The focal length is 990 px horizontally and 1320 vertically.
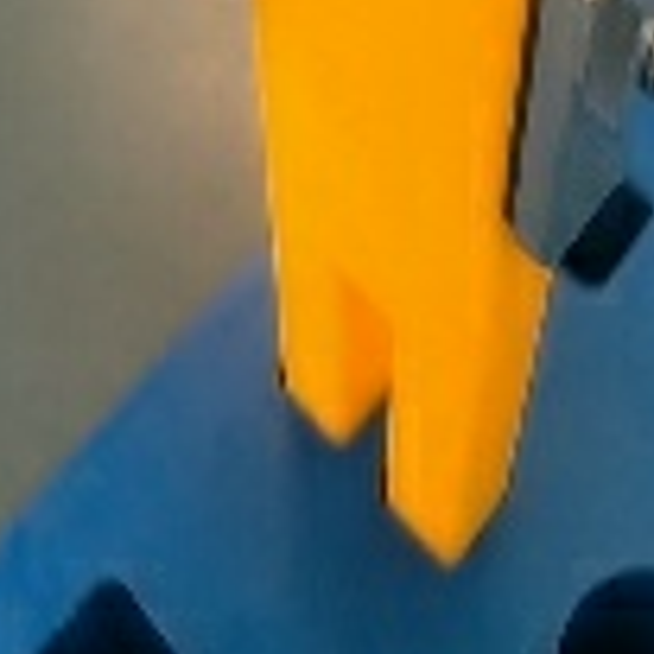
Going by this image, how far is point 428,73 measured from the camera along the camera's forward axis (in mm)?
127

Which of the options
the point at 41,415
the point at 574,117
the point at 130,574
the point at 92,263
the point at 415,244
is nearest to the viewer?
the point at 574,117

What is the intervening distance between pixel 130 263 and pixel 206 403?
90mm

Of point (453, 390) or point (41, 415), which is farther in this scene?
point (41, 415)

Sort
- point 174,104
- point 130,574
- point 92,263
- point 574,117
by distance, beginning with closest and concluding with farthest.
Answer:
point 574,117
point 130,574
point 92,263
point 174,104

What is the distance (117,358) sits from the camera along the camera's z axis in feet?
0.972

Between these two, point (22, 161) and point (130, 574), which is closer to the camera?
point (130, 574)

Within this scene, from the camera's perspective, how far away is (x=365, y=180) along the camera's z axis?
153mm

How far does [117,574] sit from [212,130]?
14.6 cm

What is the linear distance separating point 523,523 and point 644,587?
0.028 m

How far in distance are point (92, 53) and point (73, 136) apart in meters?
0.029

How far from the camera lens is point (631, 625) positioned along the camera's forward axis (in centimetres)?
22.8

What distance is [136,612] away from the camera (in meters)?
0.220

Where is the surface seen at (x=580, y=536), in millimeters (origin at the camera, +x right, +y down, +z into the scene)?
(55, 34, 214)

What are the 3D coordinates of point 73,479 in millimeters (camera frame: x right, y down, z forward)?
(-57, 25, 226)

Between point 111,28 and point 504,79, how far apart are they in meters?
0.263

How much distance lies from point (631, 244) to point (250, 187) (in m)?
0.122

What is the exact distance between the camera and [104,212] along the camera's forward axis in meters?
0.319

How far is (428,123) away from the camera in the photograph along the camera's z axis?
133 mm

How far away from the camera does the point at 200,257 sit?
1.018 ft

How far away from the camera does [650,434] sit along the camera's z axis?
223mm

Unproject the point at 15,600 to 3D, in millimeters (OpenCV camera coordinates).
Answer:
(-66, 43, 215)

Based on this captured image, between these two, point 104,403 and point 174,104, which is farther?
point 174,104
